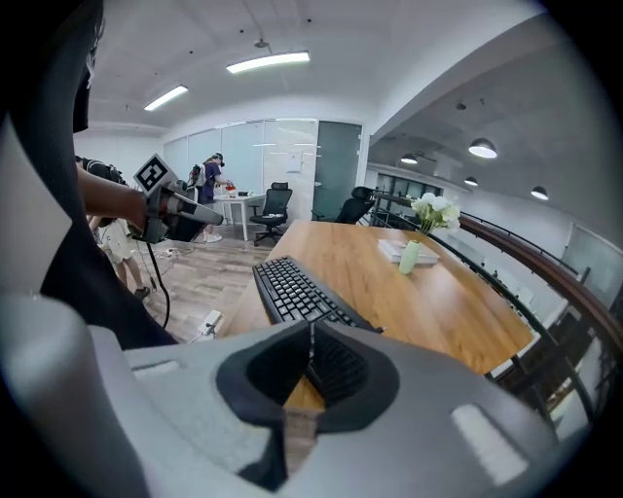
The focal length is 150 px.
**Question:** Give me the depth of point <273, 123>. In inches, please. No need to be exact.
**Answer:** Roughly 97 inches.

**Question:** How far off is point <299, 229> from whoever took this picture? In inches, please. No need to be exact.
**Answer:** Close to 35 inches.

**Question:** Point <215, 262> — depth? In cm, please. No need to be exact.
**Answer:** It's about 185 centimetres away.

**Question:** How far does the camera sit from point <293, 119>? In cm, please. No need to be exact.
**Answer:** Around 241 centimetres.

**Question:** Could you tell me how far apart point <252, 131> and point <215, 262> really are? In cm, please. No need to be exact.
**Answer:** 279 centimetres

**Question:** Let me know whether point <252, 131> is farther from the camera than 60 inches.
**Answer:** yes

